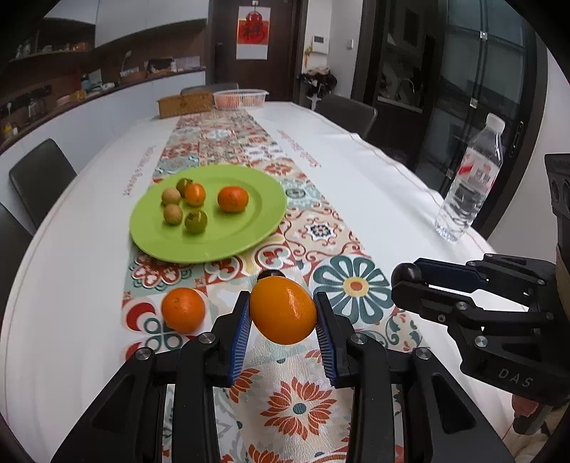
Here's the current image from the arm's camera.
Measuring x from the photo's centre, increasing to the right, is the wicker box @ (196, 102)'s horizontal error positive or negative?
[a] negative [b] positive
a
Suppose I mirror this picture across its horizontal axis. Would the wicker box @ (196, 102) then appear on the right or left?
[a] left [b] right
a
